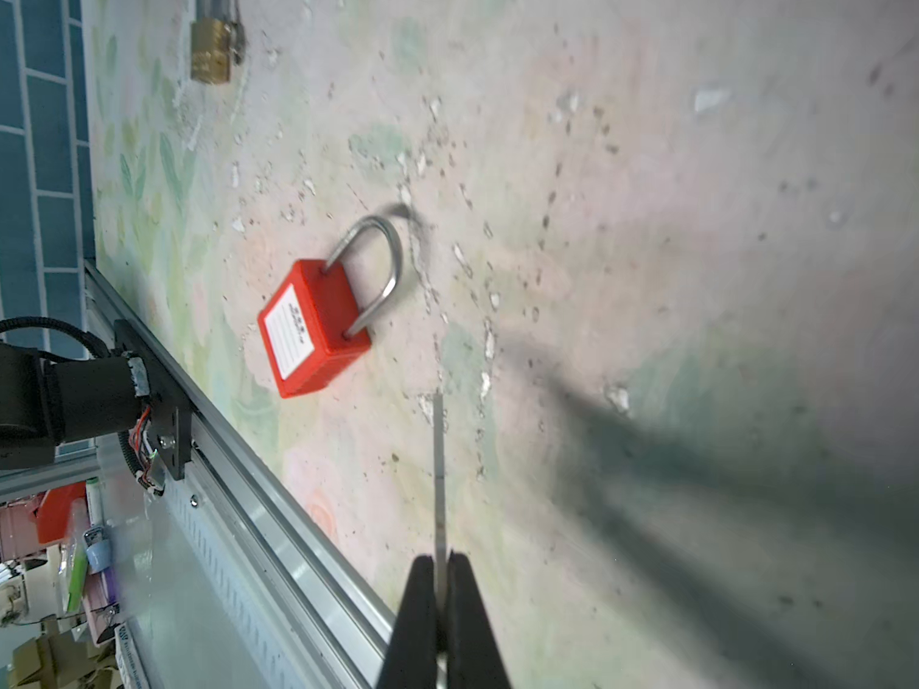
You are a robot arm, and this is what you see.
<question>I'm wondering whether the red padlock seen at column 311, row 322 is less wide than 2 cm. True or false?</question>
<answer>False</answer>
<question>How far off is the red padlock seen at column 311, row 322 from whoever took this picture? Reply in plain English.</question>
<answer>The red padlock seen at column 311, row 322 has a depth from the camera of 0.155 m.</answer>
